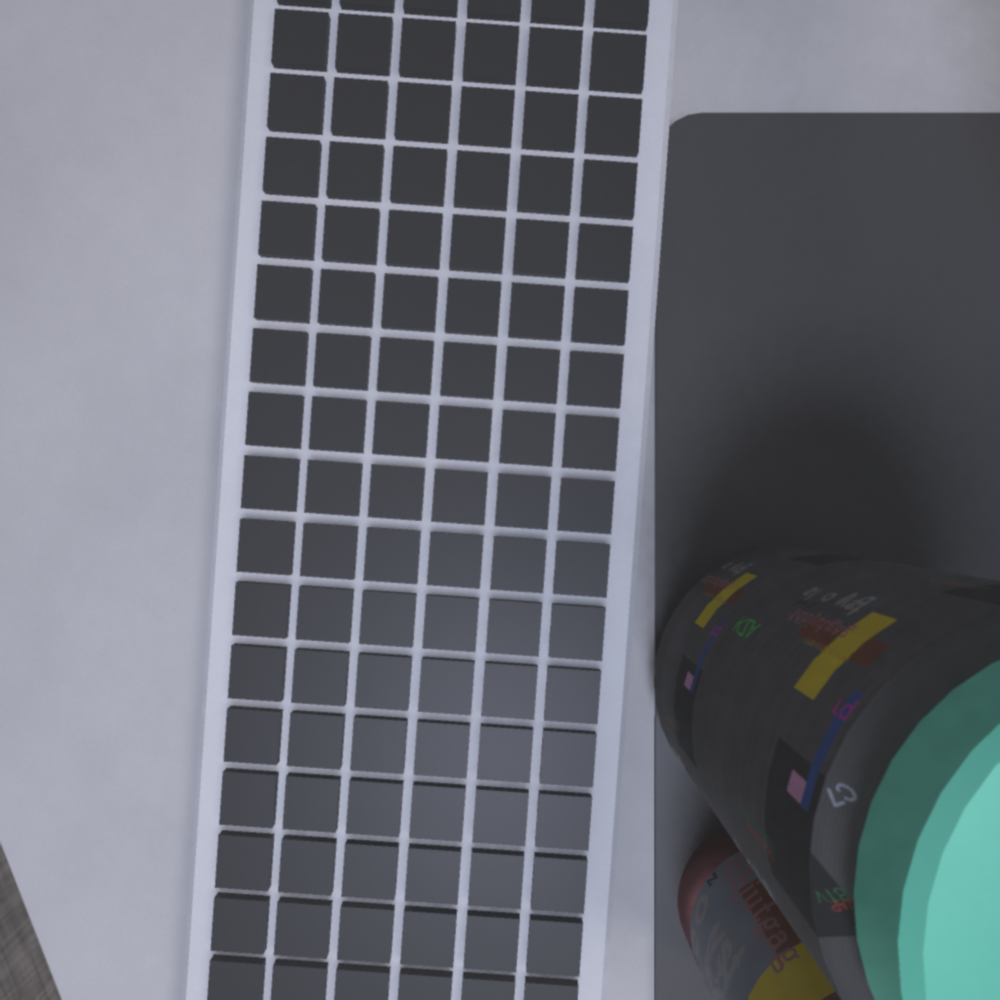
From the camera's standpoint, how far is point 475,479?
205 mm

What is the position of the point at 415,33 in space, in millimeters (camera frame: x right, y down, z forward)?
(-25, -139, 204)

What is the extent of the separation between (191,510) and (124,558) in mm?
27

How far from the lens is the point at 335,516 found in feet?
0.681

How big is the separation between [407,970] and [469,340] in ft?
0.628

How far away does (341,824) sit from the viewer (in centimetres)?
20.8

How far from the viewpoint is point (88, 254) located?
221 mm

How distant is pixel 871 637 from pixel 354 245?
17.0cm

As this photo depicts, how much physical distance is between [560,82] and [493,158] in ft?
0.099

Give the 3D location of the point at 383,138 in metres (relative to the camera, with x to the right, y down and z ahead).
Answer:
(-0.035, -0.109, 0.206)

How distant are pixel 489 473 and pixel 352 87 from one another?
122 mm

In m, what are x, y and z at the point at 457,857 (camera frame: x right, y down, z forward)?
(-0.013, 0.107, 0.205)

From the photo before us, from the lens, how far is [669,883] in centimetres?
22.0

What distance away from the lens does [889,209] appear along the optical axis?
0.219m

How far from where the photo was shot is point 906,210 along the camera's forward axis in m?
0.219

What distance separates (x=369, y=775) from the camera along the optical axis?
208mm

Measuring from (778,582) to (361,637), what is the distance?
0.386ft

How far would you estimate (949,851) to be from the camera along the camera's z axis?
8.6cm
